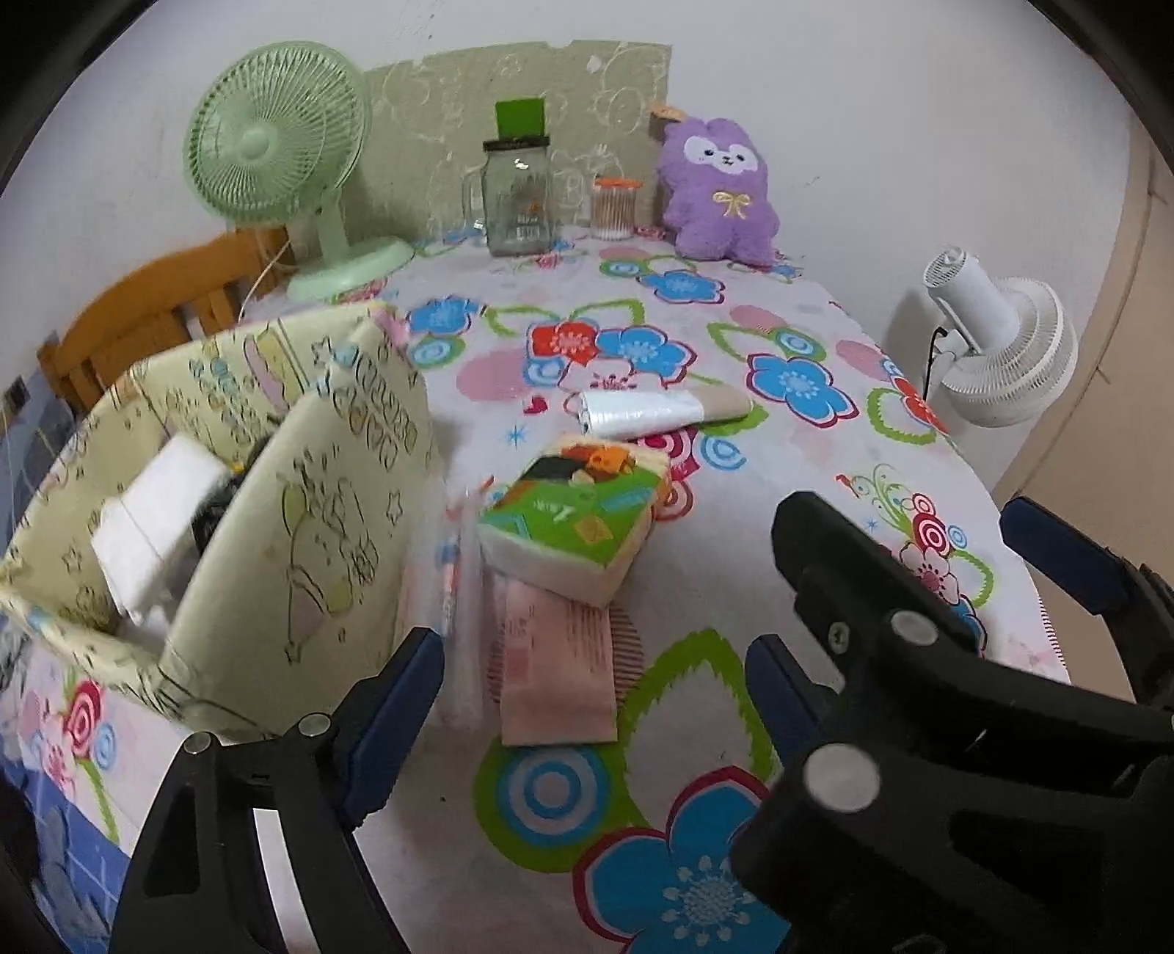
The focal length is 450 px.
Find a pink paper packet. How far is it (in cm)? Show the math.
Location: (556, 643)
Edges: (502, 662), (612, 660)
Apparent span = sqrt((612 - 502)**2 + (662 - 660)**2) = 110 px
Actual span ~ 3.8 cm
Distance = focal length * actual span / apparent span = 450 * 3.8 / 110 = 15.5 cm
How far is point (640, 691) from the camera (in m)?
0.15
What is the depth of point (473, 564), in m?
0.16
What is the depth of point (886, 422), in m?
0.26
